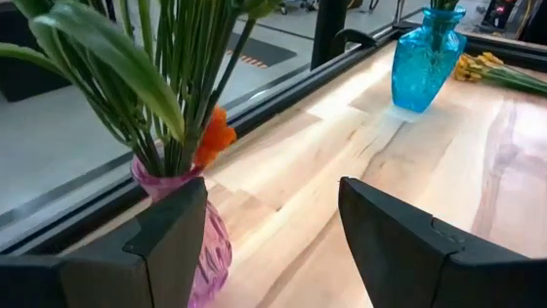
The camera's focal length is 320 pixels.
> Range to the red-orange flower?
149 mm.
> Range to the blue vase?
377 mm.
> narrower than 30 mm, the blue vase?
No.
